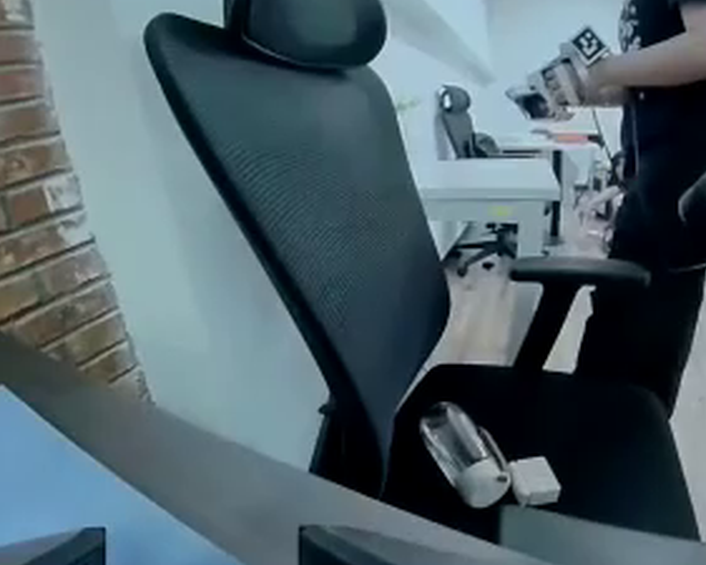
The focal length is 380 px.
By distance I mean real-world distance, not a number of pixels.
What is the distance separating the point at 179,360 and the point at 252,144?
14.54 inches

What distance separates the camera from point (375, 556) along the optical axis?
0.215 ft

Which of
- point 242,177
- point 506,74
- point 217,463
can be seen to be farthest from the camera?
point 506,74

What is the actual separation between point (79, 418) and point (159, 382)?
422 millimetres

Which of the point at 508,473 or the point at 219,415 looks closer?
the point at 508,473

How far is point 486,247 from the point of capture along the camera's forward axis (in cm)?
286.8

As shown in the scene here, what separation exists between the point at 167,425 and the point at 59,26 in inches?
21.57

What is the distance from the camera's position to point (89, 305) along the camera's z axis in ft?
1.616

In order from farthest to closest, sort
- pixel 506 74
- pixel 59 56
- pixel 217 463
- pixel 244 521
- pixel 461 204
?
pixel 506 74 → pixel 461 204 → pixel 59 56 → pixel 217 463 → pixel 244 521

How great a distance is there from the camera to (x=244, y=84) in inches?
12.22

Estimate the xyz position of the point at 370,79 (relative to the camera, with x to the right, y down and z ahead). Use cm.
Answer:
(4.4, -32.6, 62.2)

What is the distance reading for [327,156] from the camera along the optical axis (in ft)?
1.347

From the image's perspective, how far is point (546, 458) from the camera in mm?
541

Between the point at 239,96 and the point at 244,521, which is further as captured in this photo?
the point at 239,96

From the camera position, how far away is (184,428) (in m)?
0.186

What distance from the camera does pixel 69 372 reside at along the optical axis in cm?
24.4

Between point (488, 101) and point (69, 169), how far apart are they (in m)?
4.168

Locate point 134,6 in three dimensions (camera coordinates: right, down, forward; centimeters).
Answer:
(-21.8, -33.9, 35.9)

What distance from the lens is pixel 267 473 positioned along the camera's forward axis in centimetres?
15.9

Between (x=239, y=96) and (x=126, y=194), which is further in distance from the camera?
(x=126, y=194)

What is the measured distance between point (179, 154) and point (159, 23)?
0.208m

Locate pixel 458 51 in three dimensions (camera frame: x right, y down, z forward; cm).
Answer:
(84.2, -164.7, 276.8)

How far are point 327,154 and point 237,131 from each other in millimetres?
146
